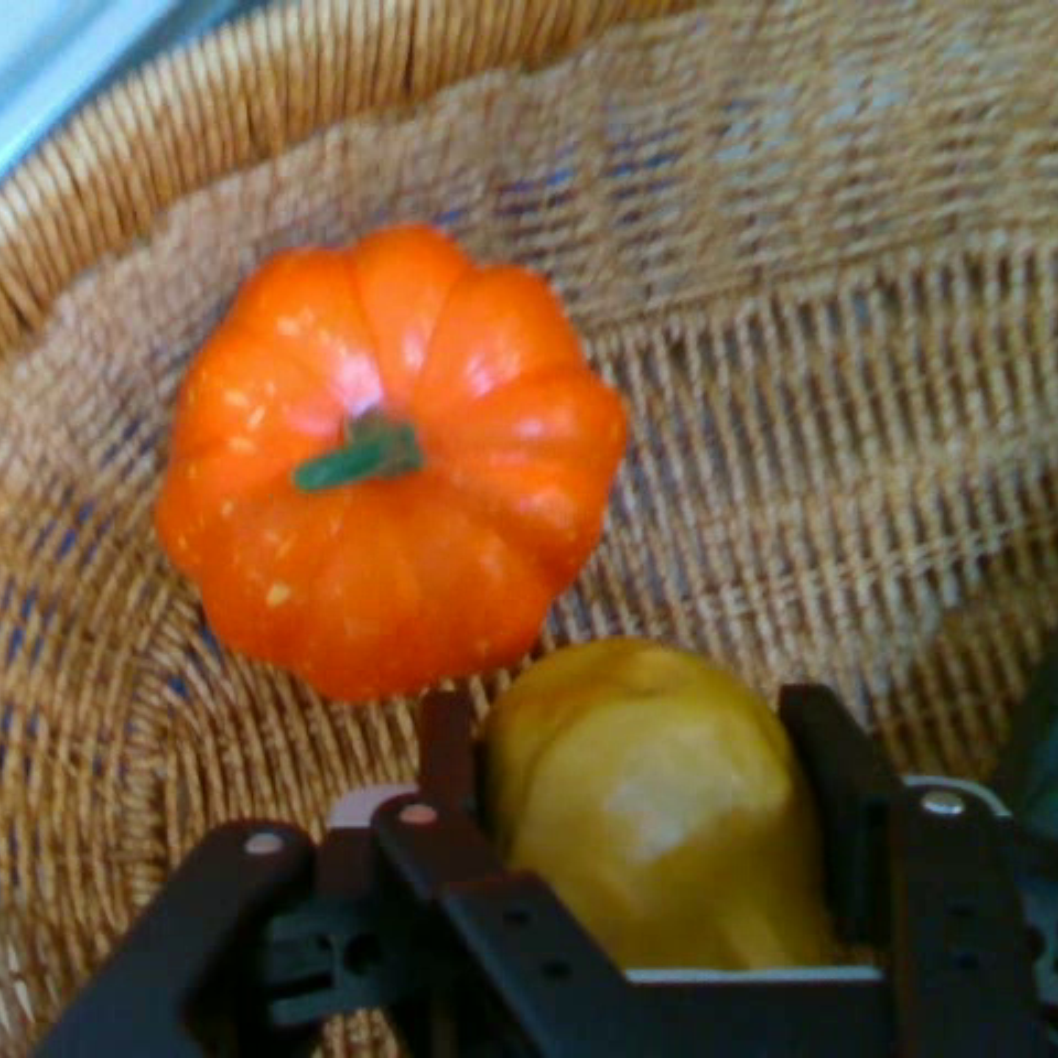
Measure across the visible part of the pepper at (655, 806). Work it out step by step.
Actual size ≈ 3.7 cm
Opposite edges: (490, 818), (809, 795)
Size in pixels = √((809 - 490)² + (818 - 795)²) = 320 px
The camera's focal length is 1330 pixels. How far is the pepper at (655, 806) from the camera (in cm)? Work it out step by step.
Depth = focal length × actual size / size in pixels = 1330 × 3.7 / 320 = 15.4 cm
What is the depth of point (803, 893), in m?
0.151
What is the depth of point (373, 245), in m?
0.226
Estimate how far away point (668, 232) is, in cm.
26.6
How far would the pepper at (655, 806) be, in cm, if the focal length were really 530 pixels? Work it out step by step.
Depth = focal length × actual size / size in pixels = 530 × 3.7 / 320 = 6.1 cm
